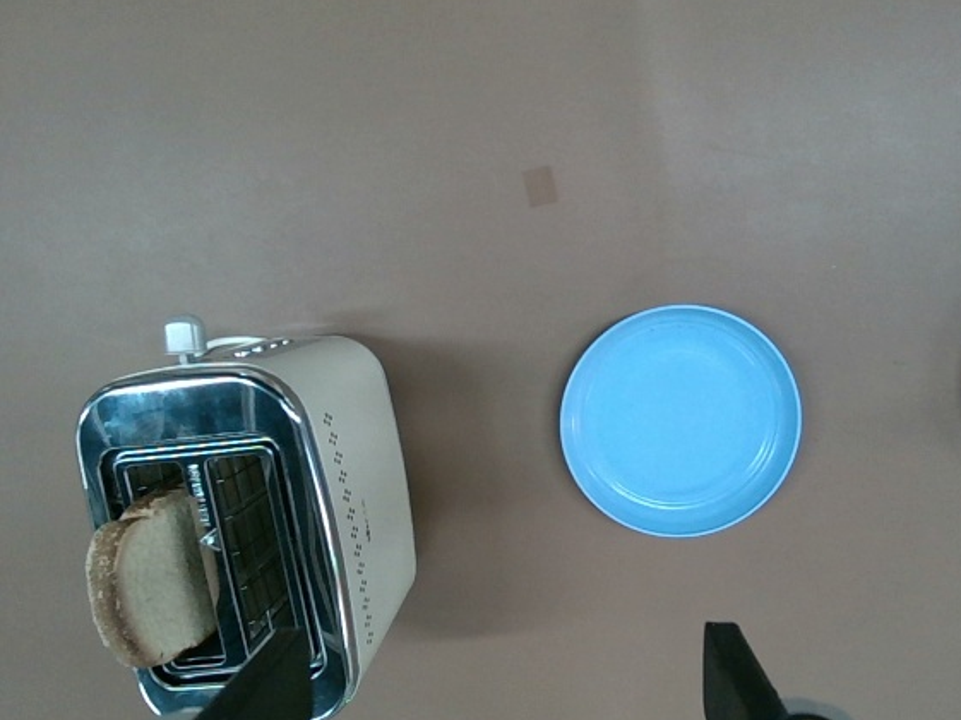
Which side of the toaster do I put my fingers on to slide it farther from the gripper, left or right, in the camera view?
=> right
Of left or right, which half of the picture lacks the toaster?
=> right
